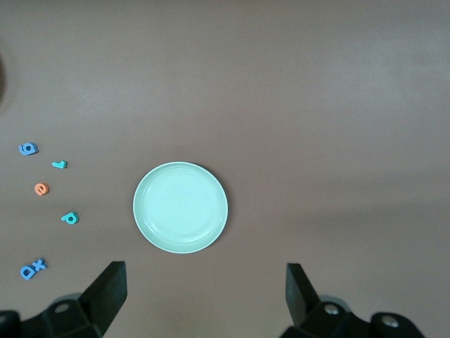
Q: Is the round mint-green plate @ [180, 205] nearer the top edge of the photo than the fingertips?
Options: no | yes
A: yes
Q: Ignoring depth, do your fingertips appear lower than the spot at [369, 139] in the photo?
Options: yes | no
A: yes
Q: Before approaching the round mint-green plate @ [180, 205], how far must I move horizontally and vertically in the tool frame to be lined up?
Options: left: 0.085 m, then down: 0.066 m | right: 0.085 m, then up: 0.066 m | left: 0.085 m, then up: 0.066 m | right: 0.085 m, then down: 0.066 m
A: left: 0.085 m, then down: 0.066 m
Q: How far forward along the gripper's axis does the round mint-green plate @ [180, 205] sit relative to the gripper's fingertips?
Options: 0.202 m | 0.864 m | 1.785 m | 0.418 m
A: 0.418 m
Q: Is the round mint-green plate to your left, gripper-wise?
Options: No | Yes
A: Yes
